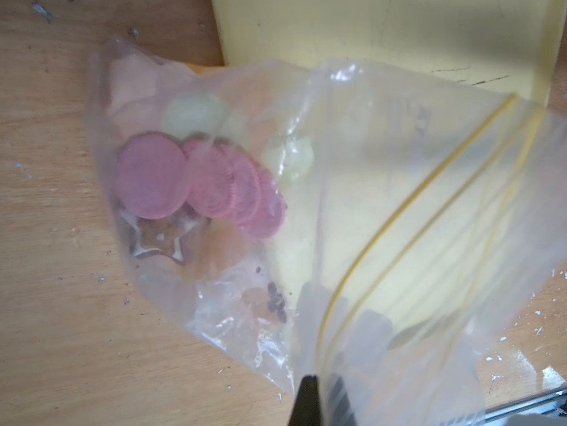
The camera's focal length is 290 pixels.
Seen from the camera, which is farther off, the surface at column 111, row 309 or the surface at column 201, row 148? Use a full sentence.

Between the surface at column 201, row 148 and the surface at column 111, row 309, the one that lies farther from the camera is the surface at column 111, row 309.

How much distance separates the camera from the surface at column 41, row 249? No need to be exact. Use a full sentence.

From where the picture was taken, the surface at column 41, row 249 is about 7 inches away.

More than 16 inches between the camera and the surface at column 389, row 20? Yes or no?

no

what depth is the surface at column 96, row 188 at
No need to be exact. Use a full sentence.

The surface at column 96, row 188 lies at roughly 7 inches from the camera.

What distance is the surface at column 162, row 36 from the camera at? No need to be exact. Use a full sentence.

The surface at column 162, row 36 sits 6 inches from the camera.

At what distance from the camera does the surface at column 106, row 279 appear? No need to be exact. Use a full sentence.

The surface at column 106, row 279 appears at a camera distance of 8 inches.

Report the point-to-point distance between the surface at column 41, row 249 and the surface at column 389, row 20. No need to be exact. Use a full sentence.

The surface at column 41, row 249 and the surface at column 389, row 20 sit about 10 inches from each other.

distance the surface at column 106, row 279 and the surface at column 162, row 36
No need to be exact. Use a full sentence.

The estimated distance from the surface at column 162, row 36 to the surface at column 106, row 279 is 6 inches.

